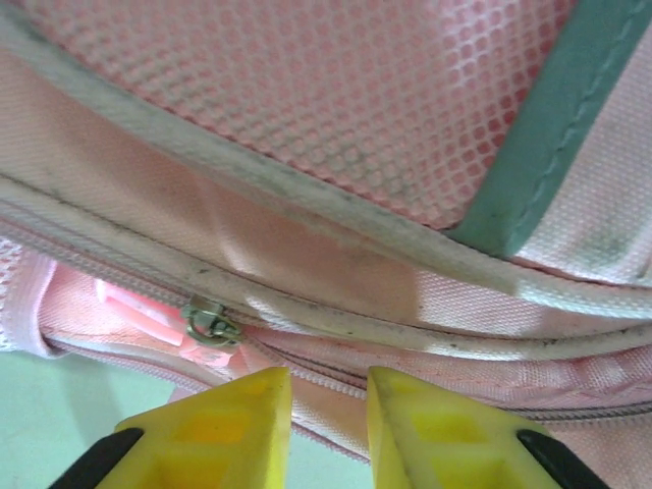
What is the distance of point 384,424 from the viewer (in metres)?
0.07

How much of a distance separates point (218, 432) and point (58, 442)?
15.1cm

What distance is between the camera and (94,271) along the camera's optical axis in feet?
0.33

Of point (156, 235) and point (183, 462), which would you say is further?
point (156, 235)

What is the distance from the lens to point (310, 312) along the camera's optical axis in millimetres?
100

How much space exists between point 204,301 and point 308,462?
0.326 ft

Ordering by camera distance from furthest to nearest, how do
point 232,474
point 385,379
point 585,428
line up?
point 585,428 > point 385,379 > point 232,474

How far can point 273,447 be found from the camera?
7.0cm

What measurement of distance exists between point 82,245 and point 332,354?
0.07 m

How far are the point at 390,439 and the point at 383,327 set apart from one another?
0.122ft

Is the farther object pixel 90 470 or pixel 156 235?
pixel 156 235

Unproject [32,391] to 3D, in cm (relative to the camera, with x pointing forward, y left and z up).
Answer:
(17.4, 12.8, -6.5)

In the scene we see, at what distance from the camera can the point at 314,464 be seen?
162mm

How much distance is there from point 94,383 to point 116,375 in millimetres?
12

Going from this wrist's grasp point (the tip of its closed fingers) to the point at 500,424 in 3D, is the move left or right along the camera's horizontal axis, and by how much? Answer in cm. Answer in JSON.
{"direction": "right", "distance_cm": 2.8}

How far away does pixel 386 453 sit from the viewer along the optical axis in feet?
0.23

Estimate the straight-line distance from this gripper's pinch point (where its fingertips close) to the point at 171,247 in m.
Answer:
0.05

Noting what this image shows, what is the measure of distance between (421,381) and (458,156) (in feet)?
0.15

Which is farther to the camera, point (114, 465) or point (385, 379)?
point (385, 379)

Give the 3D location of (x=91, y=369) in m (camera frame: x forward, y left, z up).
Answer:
(0.170, 0.100, -0.053)

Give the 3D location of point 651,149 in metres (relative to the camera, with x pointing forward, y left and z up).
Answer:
(0.073, -0.060, 0.018)

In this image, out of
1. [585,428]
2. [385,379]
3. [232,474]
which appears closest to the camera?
[232,474]

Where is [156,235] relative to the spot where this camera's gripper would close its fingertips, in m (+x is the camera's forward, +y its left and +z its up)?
(0.003, 0.042, 0.036)

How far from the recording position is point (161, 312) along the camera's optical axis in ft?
0.36

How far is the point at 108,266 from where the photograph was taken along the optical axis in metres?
0.10

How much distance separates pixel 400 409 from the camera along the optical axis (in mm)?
71
